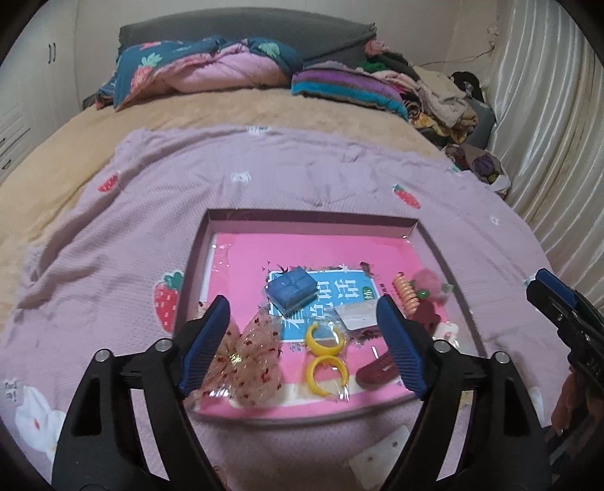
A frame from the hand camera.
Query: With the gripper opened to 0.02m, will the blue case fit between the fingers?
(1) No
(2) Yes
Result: (1)
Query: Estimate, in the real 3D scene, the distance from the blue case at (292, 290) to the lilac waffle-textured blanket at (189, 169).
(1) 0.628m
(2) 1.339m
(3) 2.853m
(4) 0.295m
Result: (4)
